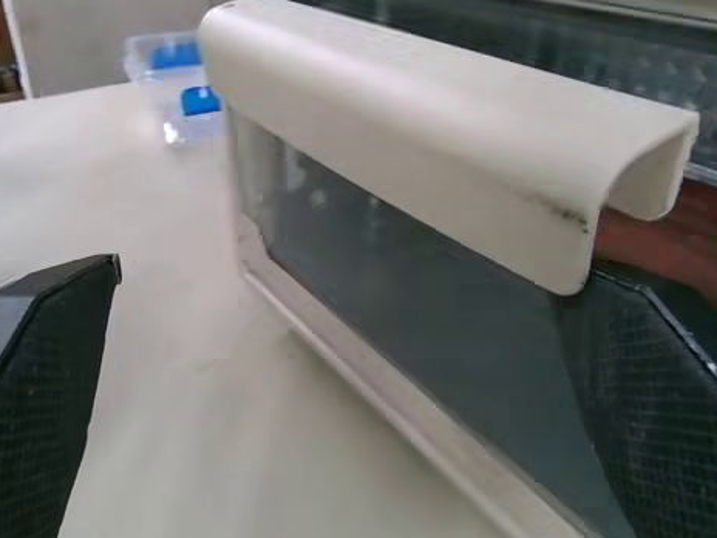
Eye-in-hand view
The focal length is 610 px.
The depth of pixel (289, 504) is 23.7 centimetres.
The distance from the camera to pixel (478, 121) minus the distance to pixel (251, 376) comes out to -20.6 centimetres.
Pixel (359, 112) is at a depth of 11.5 centimetres.
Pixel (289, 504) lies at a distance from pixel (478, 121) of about 18.8 centimetres.
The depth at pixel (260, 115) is 15.2 centimetres.
